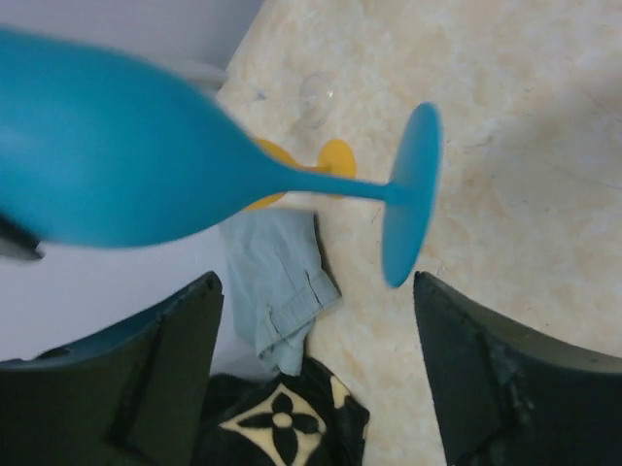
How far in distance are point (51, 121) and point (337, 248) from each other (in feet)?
1.301

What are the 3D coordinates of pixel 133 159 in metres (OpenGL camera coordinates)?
(-0.060, 0.024, -0.123)

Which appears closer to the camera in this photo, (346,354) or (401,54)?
(401,54)

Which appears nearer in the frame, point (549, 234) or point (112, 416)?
point (112, 416)

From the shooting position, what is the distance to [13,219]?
13.0 centimetres

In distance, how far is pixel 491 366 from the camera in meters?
0.085

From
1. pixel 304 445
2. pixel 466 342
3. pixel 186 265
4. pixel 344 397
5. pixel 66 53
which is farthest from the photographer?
pixel 186 265

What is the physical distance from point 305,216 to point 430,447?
1.016 feet

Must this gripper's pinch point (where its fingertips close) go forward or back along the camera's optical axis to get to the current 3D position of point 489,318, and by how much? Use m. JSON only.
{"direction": "back", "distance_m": 0.053}

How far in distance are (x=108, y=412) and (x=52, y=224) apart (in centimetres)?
8.7

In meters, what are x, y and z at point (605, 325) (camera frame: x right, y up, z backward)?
(0.203, -0.065, -0.263)

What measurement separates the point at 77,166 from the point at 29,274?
56.9 centimetres

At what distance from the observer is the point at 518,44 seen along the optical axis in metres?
0.286

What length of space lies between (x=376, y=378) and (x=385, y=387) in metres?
0.016

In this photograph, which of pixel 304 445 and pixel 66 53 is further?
pixel 304 445

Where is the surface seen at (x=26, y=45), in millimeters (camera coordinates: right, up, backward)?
(-91, 59, -118)

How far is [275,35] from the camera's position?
0.550 m

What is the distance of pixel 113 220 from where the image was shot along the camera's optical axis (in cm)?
13.0

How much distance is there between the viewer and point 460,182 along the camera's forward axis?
34.1cm

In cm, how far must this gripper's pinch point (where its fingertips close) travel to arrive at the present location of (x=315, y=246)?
35.5

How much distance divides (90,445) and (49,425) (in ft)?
0.045

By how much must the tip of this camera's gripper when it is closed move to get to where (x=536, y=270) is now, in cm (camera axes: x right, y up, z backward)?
(17.3, -1.0, -14.6)

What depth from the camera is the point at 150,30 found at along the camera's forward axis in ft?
2.089

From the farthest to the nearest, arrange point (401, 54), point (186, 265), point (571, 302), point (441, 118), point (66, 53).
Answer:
point (186, 265) > point (401, 54) > point (441, 118) > point (571, 302) > point (66, 53)

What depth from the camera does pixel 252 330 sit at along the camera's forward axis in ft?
2.168

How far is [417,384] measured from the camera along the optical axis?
0.411m

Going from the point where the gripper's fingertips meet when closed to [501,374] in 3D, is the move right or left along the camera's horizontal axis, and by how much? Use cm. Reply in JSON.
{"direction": "right", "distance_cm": 3.8}
